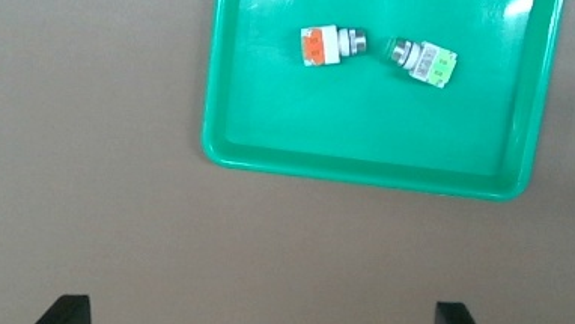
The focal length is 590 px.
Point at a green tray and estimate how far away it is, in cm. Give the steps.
Location: (360, 122)
Opposite edges: (213, 36), (547, 78)
Size in pixels = √((547 - 213)² + (78 - 36)²) = 337 px
True size ≈ 33.8 cm
Distance = focal length · true size / size in pixels = 590 · 33.8 / 337 = 59.2 cm
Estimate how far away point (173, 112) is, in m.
0.616
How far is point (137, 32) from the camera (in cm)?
60.3
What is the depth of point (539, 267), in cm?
64.0
